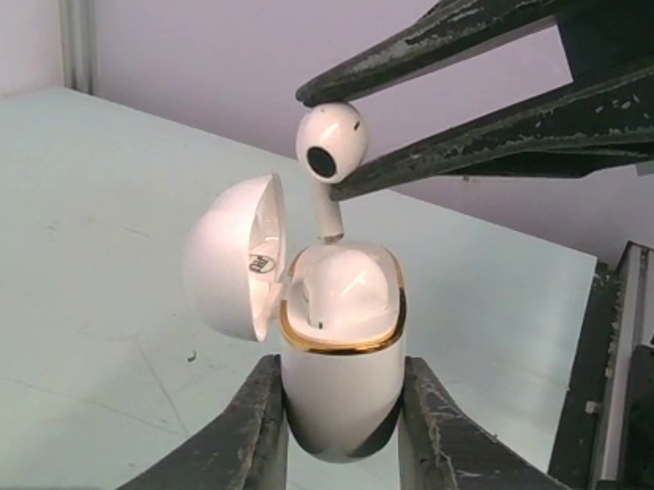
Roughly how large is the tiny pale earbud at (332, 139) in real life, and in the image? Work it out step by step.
Actual span ≈ 1.5 cm
Edge pixels: (304, 168), (357, 114)
Span in pixels = √((357 − 304)² + (168 − 114)²) = 76 px
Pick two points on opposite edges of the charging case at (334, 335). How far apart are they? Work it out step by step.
Actual span ≈ 5.0 cm
Edge pixels: (223, 193), (397, 415)
Span in pixels = √((397 − 223)² + (415 − 193)²) = 282 px
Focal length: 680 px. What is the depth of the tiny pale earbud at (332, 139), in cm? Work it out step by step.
Distance = focal length × actual span / span in pixels = 680 × 1.5 / 76 = 13.4 cm
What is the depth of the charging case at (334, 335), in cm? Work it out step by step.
Distance = focal length × actual span / span in pixels = 680 × 5.0 / 282 = 12.1 cm
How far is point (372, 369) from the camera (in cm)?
11.3
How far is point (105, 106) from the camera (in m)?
0.832
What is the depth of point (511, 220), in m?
0.779
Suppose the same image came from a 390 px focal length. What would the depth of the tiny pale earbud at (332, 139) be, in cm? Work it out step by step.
Distance = focal length × actual span / span in pixels = 390 × 1.5 / 76 = 7.7 cm
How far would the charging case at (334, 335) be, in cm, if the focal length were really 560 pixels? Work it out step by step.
Distance = focal length × actual span / span in pixels = 560 × 5.0 / 282 = 9.9 cm
